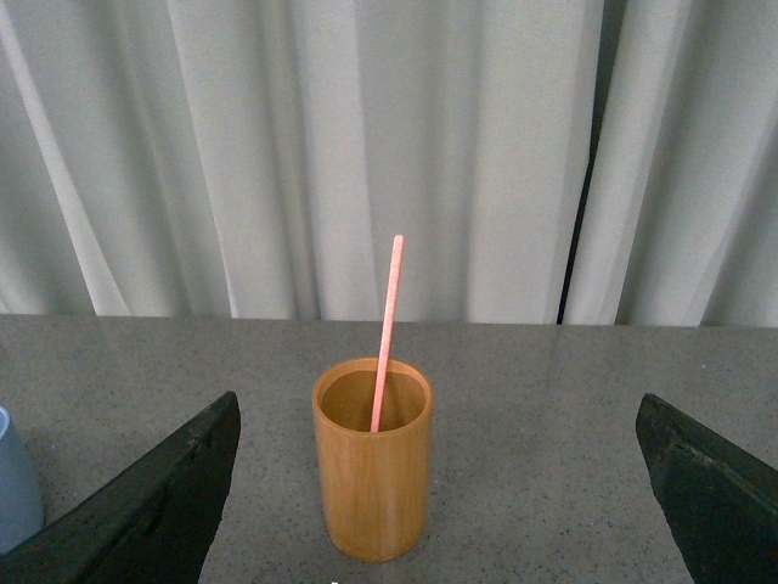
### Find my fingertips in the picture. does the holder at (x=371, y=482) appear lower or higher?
In the picture, the holder at (x=371, y=482) appears lower than the fingertips.

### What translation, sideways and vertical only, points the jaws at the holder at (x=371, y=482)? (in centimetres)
Move 2.0 centimetres to the left and 18.8 centimetres down to align with the holder.

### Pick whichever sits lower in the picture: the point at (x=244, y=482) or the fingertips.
In the picture, the point at (x=244, y=482) appears lower than the fingertips.

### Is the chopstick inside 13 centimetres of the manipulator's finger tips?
Nope

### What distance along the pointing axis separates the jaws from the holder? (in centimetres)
13.3 centimetres forward.

